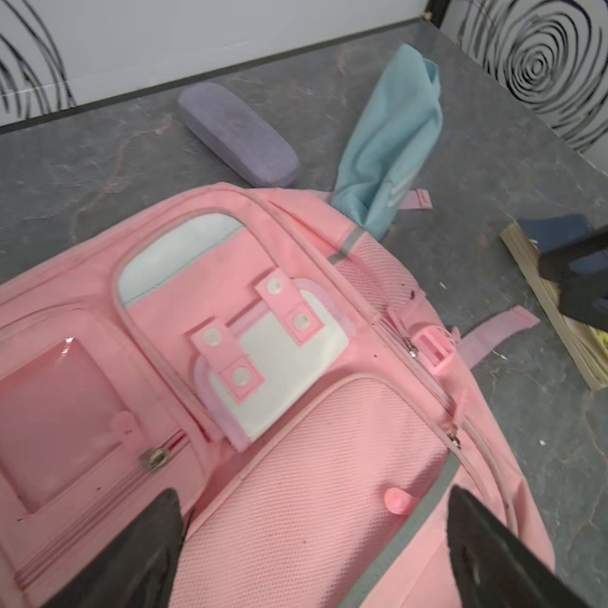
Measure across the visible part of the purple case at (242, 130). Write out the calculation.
Actual size ≈ 6.2 cm
Endpoints: (219, 157), (258, 114)
Apparent size = √((258 − 219)² + (157 − 114)²) = 58 px
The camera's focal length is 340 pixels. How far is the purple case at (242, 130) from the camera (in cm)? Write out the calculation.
Depth = focal length × actual size / apparent size = 340 × 6.2 / 58 = 36.3 cm
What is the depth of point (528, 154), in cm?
48.1
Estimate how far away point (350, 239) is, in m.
0.31
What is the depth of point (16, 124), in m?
0.39
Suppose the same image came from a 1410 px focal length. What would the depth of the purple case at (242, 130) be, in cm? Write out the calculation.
Depth = focal length × actual size / apparent size = 1410 × 6.2 / 58 = 150.7 cm
